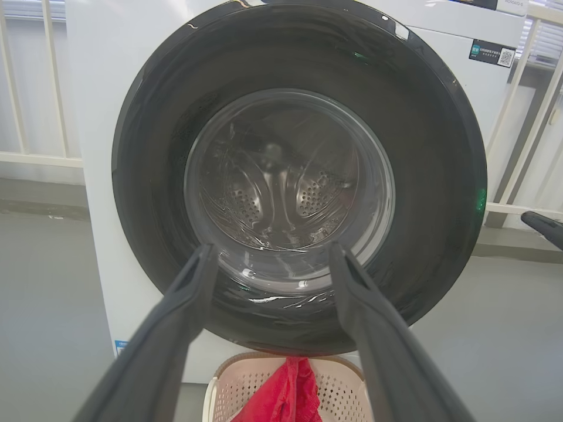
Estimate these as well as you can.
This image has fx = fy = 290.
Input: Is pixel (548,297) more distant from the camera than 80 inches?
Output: nope
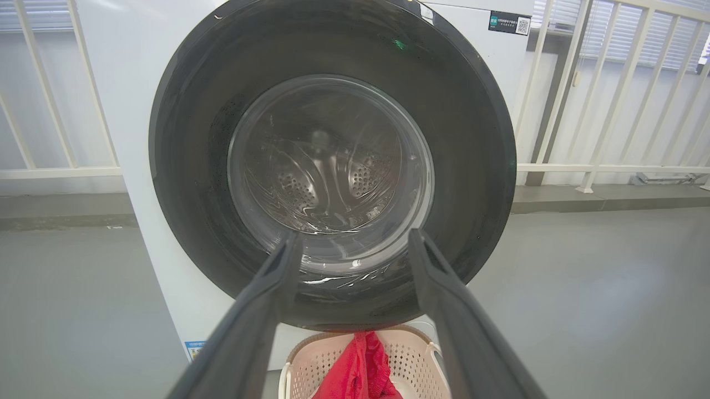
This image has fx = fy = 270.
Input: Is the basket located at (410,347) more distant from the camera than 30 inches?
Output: nope
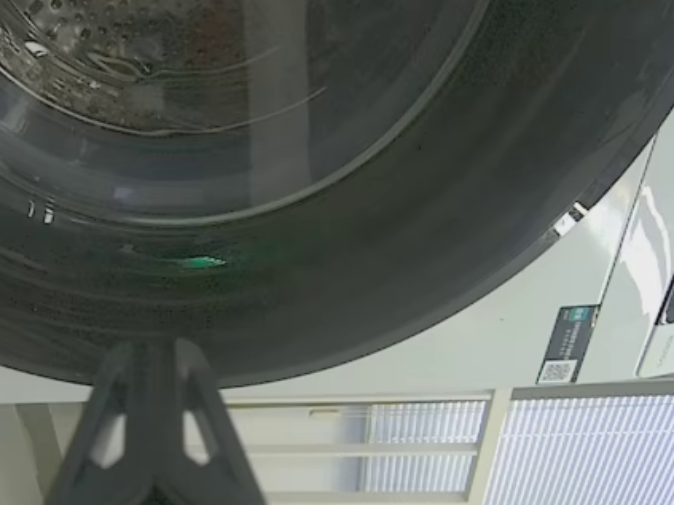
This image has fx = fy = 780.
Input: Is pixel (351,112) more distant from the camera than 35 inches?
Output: nope
